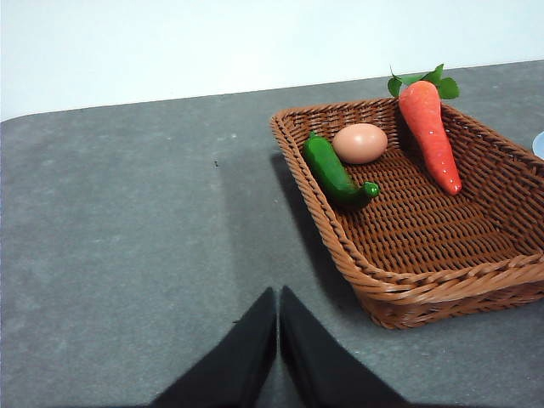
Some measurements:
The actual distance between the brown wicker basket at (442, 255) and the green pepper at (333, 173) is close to 0.118 metres.
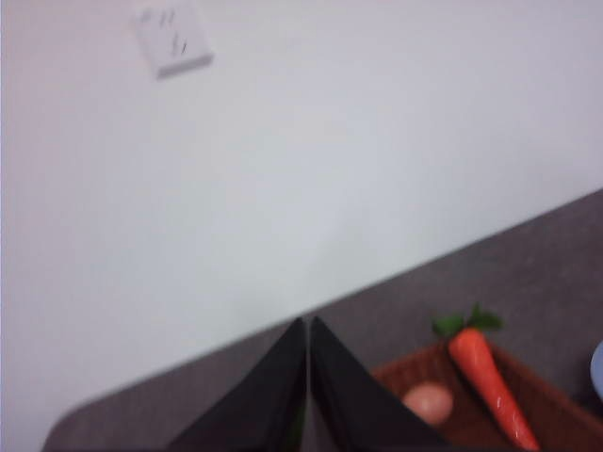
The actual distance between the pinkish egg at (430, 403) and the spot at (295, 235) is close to 0.380 metres.
